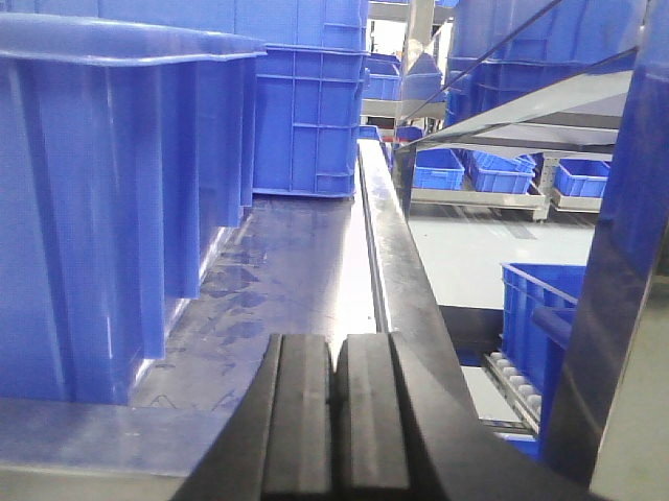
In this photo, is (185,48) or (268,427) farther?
(185,48)

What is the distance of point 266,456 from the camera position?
7.4 centimetres

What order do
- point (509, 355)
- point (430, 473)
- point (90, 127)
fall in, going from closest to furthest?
1. point (430, 473)
2. point (90, 127)
3. point (509, 355)

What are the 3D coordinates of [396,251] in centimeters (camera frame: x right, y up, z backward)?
(4.7, -1.4, -39.0)

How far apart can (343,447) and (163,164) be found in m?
0.220

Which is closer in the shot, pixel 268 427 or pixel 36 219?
pixel 268 427

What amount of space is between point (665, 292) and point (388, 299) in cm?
16.5

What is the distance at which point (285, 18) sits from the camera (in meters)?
0.532

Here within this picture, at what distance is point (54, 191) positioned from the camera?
205 millimetres

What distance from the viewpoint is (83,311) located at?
8.65 inches

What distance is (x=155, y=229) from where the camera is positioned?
0.236 meters

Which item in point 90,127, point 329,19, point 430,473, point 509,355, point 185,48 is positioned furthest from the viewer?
point 509,355

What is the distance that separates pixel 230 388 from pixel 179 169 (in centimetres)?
12.5

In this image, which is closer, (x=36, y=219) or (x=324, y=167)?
(x=36, y=219)

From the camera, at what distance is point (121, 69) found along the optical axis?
200 mm

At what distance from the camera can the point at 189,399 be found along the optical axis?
260mm

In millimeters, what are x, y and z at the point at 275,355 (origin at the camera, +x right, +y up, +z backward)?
(-12, -24, -102)

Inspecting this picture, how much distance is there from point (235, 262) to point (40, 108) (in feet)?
0.796

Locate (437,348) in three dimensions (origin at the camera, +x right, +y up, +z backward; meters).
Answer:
(0.053, -0.060, -0.270)

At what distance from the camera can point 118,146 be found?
20.8cm

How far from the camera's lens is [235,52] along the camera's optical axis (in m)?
0.337

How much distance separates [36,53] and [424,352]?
0.215m

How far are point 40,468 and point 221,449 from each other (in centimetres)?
15.8
